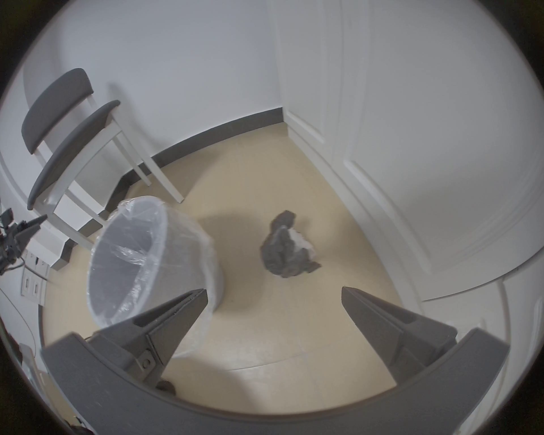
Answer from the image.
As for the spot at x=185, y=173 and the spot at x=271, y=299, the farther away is the spot at x=185, y=173.
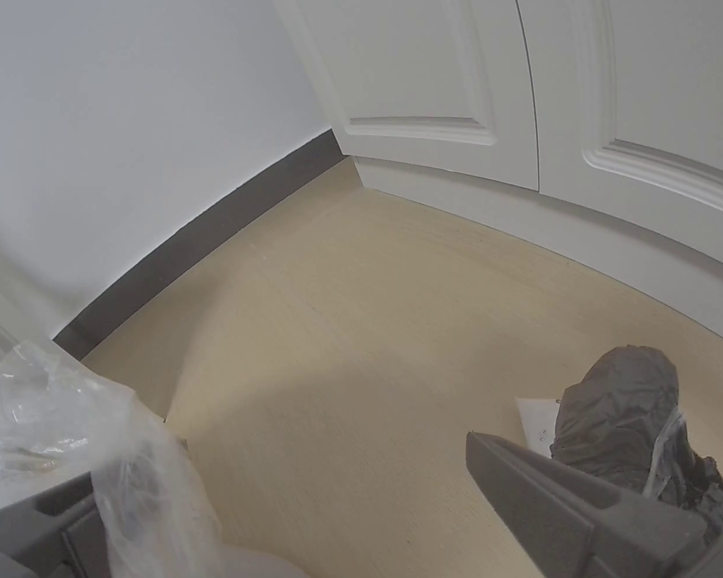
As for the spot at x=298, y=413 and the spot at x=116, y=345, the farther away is the spot at x=116, y=345.
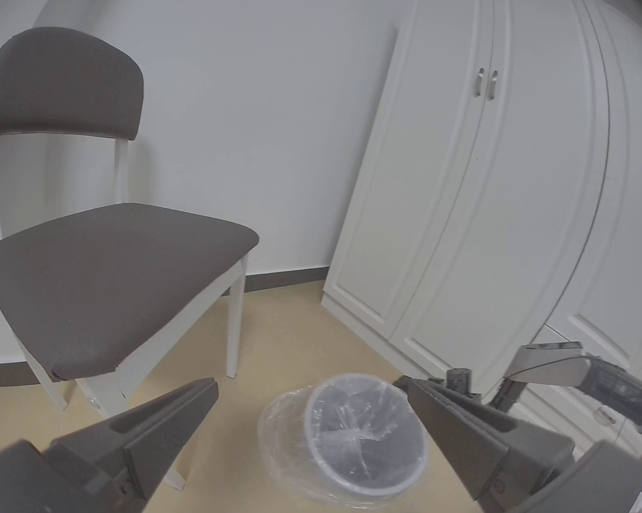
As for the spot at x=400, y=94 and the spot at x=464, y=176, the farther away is the spot at x=400, y=94.
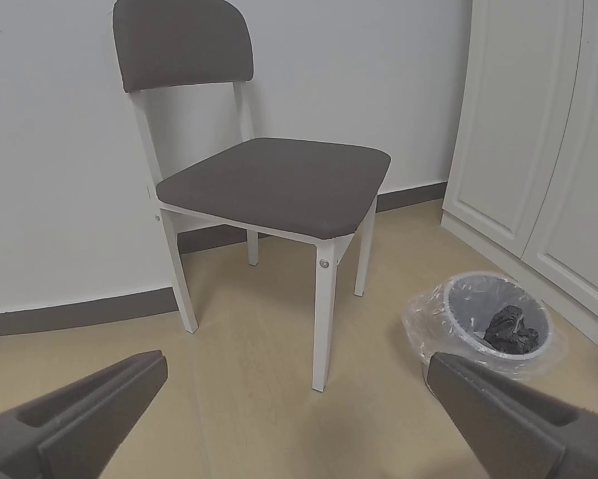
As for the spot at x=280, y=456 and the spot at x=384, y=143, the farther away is the spot at x=384, y=143.
